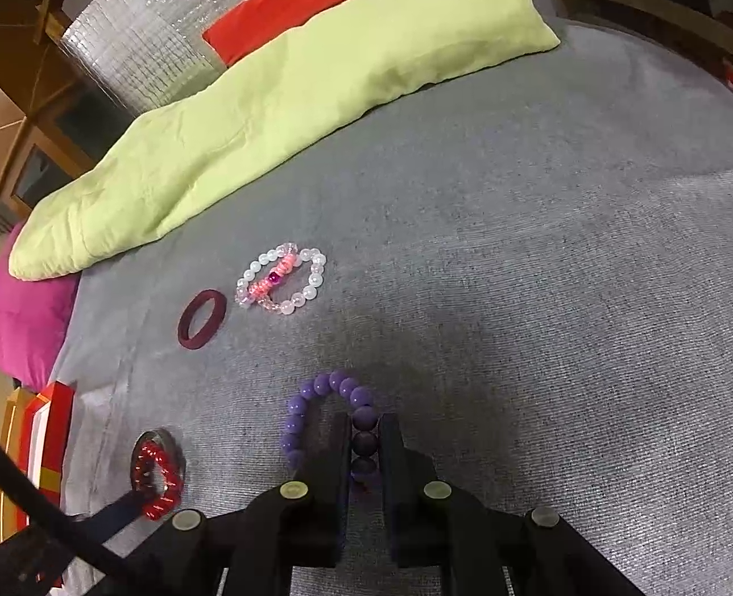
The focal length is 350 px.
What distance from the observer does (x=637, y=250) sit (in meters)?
0.126

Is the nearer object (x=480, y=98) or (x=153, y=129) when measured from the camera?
(x=480, y=98)

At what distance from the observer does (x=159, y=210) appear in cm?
37.4

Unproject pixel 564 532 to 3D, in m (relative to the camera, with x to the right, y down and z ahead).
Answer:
(0.046, 0.052, 0.057)

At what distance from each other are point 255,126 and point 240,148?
0.028m

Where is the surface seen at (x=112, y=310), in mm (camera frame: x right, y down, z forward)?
(-334, 9, 374)

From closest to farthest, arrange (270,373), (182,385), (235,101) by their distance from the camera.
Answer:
(270,373), (182,385), (235,101)

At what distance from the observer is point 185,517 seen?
0.204 ft

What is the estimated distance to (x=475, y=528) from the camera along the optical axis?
61 mm

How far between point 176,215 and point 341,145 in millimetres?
233

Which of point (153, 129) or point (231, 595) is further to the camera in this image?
point (153, 129)

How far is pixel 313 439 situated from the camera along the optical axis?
0.485 ft

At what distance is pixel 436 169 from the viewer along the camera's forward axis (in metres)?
0.216

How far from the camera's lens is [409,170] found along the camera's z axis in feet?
0.748

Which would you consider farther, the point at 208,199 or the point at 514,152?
the point at 208,199

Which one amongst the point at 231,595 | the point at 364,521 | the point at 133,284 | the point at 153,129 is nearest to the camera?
the point at 231,595

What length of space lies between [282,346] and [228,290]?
87 mm

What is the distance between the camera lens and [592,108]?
188mm

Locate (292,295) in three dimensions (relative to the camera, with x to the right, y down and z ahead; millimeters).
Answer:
(-45, -2, 207)

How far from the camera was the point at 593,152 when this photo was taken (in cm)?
16.7

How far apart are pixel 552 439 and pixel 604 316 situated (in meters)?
0.055

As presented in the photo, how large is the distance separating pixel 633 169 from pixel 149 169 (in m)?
0.473

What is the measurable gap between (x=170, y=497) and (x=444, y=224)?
22.3 cm
